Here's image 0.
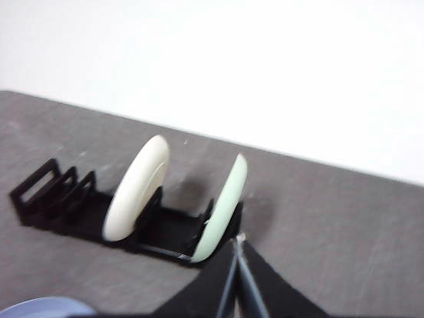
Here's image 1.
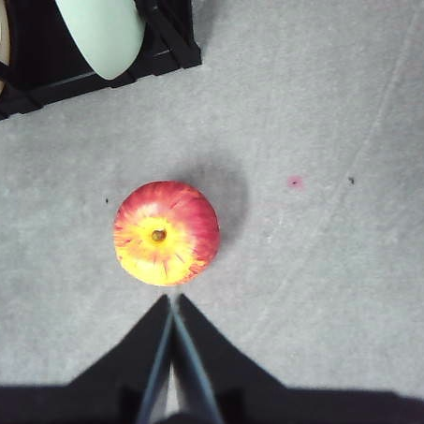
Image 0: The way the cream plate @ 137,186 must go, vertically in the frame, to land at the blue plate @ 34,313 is down.
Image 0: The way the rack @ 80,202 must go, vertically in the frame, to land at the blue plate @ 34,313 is down.
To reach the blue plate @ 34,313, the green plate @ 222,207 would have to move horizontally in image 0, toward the left.
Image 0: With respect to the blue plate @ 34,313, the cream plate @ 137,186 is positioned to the right in the frame.
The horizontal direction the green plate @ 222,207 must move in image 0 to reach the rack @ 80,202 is left.
